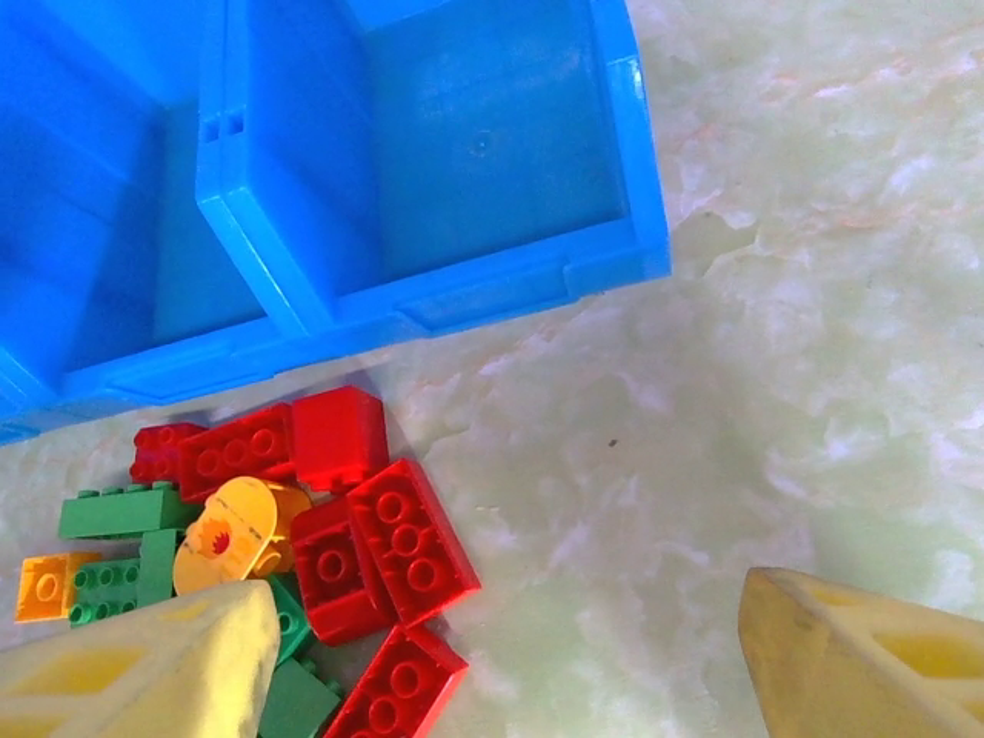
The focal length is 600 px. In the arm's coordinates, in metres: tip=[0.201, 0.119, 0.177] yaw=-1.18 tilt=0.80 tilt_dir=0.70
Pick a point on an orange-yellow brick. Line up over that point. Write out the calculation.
Orange-yellow brick: pixel (46, 595)
Spot straight below the gripper: (633, 578)
Offset right in the picture ~ -0.293 m
Offset up in the picture ~ -0.003 m
Picture right, in the arm's axes = (cos(yaw), sin(yaw)) = (cos(-1.18), sin(-1.18)) = (0.381, -0.925)
Picture up, in the arm's axes = (-sin(yaw), cos(yaw)) = (0.925, 0.381)
Move = offset right * picture right + offset up * picture up = -0.293 * (0.381, -0.925) + (-0.003) * (0.925, 0.381) = (-0.114, 0.270) m
New position = tip + move = (0.201, 0.119) + (-0.114, 0.270) = (0.087, 0.389) m
Length of the move = sqrt((-0.114)**2 + 0.270**2) = 0.293 m
Lined up before the move (within 0.02 m)? 0.293 >= 0.02, so no
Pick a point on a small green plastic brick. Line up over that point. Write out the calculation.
Small green plastic brick: pixel (103, 583)
Spot straight below the gripper: (633, 578)
Offset right in the picture ~ -0.253 m
Offset up in the picture ~ 0.003 m
Picture right, in the arm's axes = (cos(yaw), sin(yaw)) = (cos(-1.18), sin(-1.18)) = (0.381, -0.925)
Picture up, in the arm's axes = (-sin(yaw), cos(yaw)) = (0.925, 0.381)
Move = offset right * picture right + offset up * picture up = -0.253 * (0.381, -0.925) + 0.003 * (0.925, 0.381) = (-0.094, 0.235) m
New position = tip + move = (0.201, 0.119) + (-0.094, 0.235) = (0.107, 0.354) m
Length of the move = sqrt((-0.094)**2 + 0.235**2) = 0.253 m
Lined up before the move (within 0.02 m)? 0.253 >= 0.02, so no
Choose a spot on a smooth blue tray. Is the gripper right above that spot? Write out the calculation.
Smooth blue tray: pixel (254, 188)
Spot straight below the gripper: (633, 578)
Offset right in the picture ~ -0.112 m
Offset up in the picture ~ 0.140 m
Picture right, in the arm's axes = (cos(yaw), sin(yaw)) = (cos(-1.18), sin(-1.18)) = (0.381, -0.925)
Picture up, in the arm's axes = (-sin(yaw), cos(yaw)) = (0.925, 0.381)
Move = offset right * picture right + offset up * picture up = -0.112 * (0.381, -0.925) + 0.140 * (0.925, 0.381) = (0.087, 0.157) m
New position = tip + move = (0.201, 0.119) + (0.087, 0.157) = (0.288, 0.276) m
Length of the move = sqrt(0.087**2 + 0.157**2) = 0.179 m
Lined up (within 0.02 m)? 0.179 >= 0.02, so no
